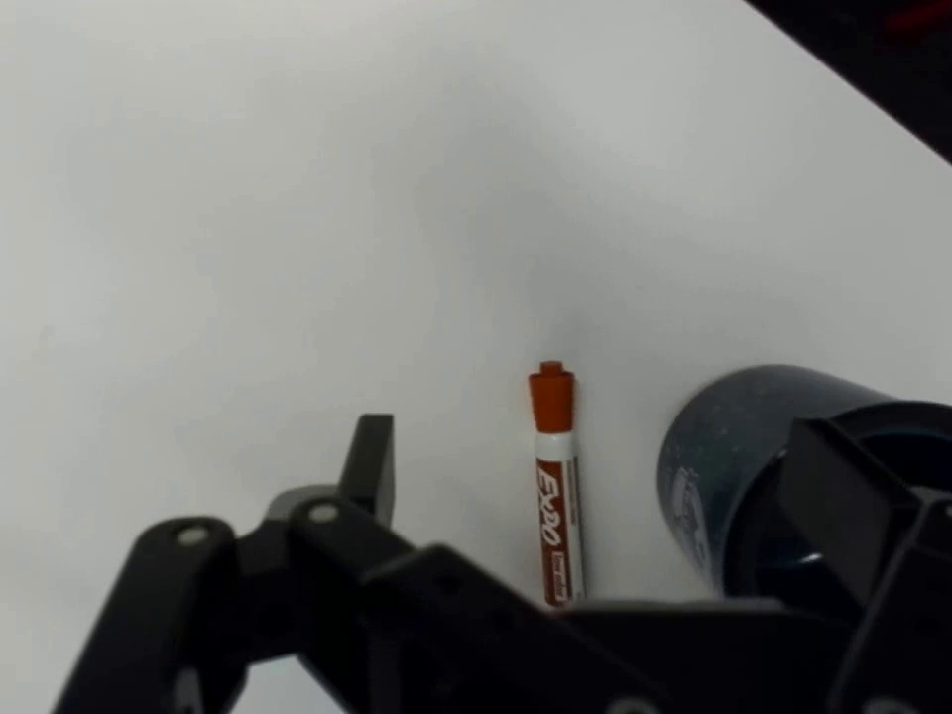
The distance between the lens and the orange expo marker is 11.6 inches.
